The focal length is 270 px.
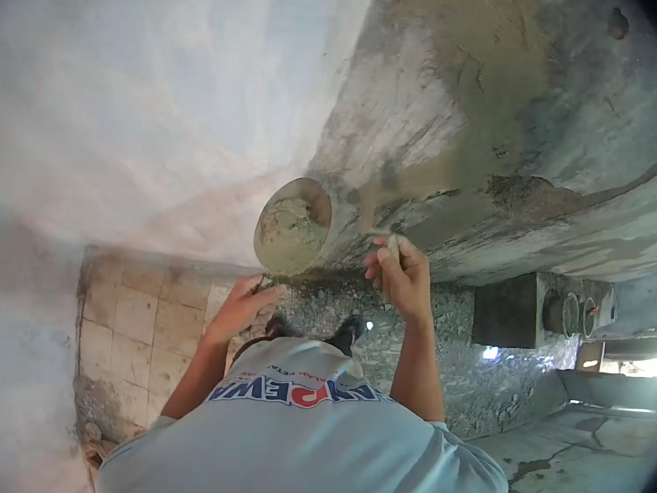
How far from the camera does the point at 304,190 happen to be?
1.450ft

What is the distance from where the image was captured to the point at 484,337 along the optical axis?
1.434 meters

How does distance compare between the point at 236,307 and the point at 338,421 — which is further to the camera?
the point at 236,307

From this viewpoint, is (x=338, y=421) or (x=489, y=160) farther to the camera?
(x=489, y=160)

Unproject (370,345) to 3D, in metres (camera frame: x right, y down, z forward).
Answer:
(0.252, 0.578, 1.493)

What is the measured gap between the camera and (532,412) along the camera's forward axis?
1.603 m

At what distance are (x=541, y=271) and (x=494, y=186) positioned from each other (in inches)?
44.54

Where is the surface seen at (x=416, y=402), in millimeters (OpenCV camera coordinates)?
(154, 259, 380)

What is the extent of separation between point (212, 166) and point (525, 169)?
0.593m

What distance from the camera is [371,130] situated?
0.363m

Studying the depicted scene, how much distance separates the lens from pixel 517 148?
33.0cm

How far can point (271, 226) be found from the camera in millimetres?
392

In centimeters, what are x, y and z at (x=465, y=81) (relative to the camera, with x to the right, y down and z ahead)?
(16.4, -19.1, 24.1)

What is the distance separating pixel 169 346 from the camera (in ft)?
4.282

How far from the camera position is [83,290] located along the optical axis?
1169 mm

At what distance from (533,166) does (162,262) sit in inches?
66.32

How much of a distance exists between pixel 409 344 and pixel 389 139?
1.072 ft

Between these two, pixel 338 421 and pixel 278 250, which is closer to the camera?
pixel 338 421

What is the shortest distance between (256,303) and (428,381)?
0.312m

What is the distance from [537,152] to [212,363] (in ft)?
2.109

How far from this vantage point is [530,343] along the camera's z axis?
1131 millimetres
